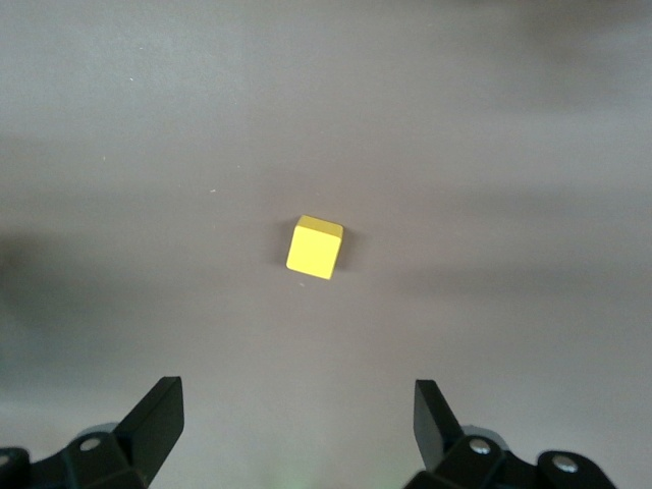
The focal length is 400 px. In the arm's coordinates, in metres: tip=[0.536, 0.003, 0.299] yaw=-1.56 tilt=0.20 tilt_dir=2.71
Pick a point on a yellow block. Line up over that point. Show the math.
Yellow block: at (318, 238)
Where the gripper would land: (338, 220)
Gap right in the picture ≈ -0.019 m
Gap up in the picture ≈ -0.009 m
Picture right, in the arm's axes = (cos(yaw), sin(yaw)) = (cos(-1.56), sin(-1.56)) = (0.011, -1.000)
Picture up, in the arm's axes = (-sin(yaw), cos(yaw)) = (1.000, 0.011)
Move = gap right × picture right + gap up × picture up = -0.019 × (0.011, -1.000) + (-0.009) × (1.000, 0.011) = (-0.009, 0.019) m
Target = tip + move = (0.536, 0.003) + (-0.009, 0.019) = (0.527, 0.022) m
Distance to move = √((-0.009)² + 0.019²) = 0.021 m
Lined up before moving (within 0.02 m)? 0.021 ≥ 0.02, so no
